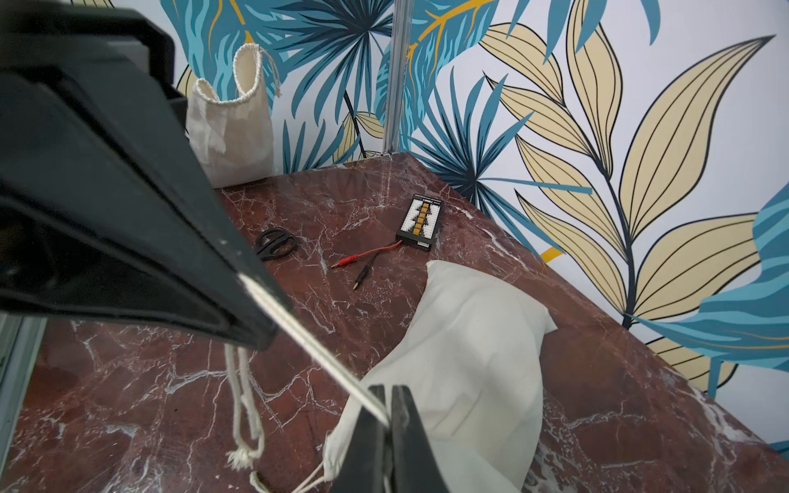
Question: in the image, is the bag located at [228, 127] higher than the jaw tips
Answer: Yes.

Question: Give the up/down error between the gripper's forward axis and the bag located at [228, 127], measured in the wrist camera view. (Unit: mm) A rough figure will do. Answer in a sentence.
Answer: Moving 48 millimeters up aligns it.

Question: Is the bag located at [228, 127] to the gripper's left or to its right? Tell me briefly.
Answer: Left, judging by the image.

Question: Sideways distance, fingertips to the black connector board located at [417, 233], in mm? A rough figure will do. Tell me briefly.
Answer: 51 millimeters right or so.

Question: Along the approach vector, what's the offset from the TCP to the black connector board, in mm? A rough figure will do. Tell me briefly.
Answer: The black connector board: 403 millimeters.

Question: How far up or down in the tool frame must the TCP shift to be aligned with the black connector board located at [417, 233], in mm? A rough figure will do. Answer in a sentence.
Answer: It's 126 millimeters down.

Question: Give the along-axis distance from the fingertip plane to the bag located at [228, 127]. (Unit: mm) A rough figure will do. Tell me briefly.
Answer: 360 millimeters from the fingertips.

